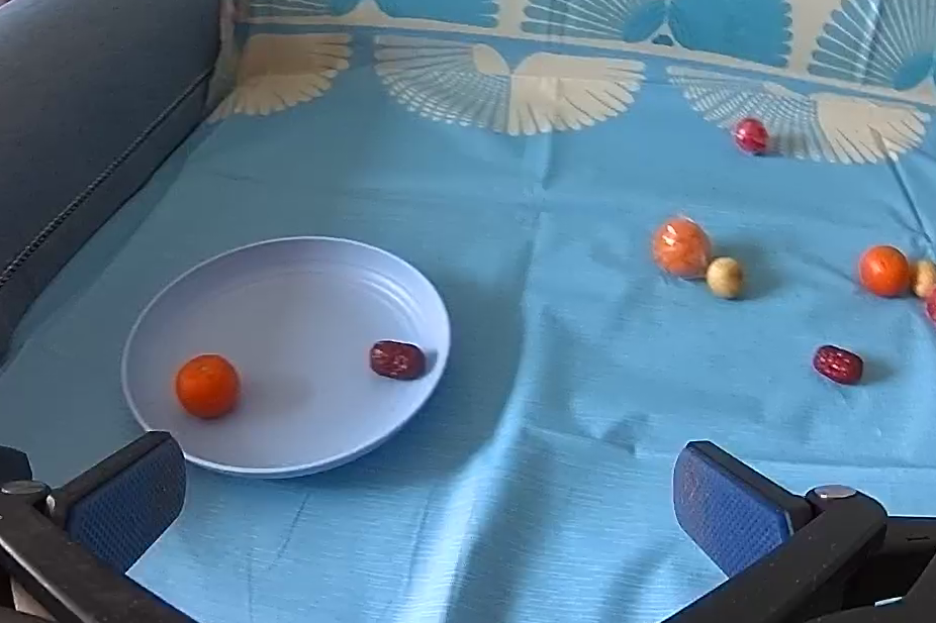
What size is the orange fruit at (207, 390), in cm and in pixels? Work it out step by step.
Physical size ≈ 3.7 cm
Endpoints: (207, 354), (207, 418)
Size in the image = 418 - 354 = 64 px
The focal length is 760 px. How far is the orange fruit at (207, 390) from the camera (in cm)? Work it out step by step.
Distance = focal length × physical size / size in the image = 760 × 3.7 / 64 = 43.9 cm
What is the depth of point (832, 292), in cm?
47.6
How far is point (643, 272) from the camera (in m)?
0.51
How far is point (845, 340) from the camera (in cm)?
44.1
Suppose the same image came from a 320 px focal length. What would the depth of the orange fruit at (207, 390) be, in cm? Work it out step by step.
Distance = focal length × physical size / size in the image = 320 × 3.7 / 64 = 18.5 cm
